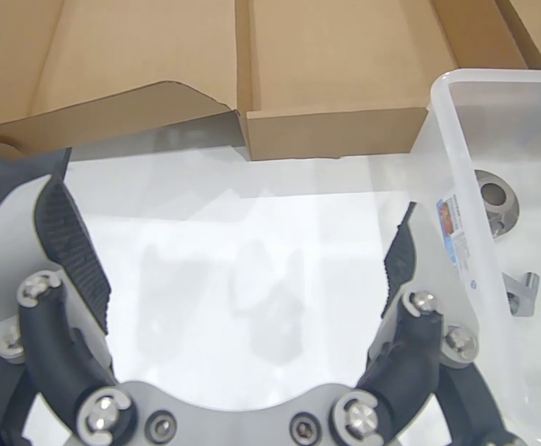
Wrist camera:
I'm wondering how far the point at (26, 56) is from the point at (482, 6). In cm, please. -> 42.0
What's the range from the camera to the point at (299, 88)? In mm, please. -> 323
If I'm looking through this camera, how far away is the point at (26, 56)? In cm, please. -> 28.8
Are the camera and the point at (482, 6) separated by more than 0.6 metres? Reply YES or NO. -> NO
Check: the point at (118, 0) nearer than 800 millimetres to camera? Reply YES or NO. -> YES
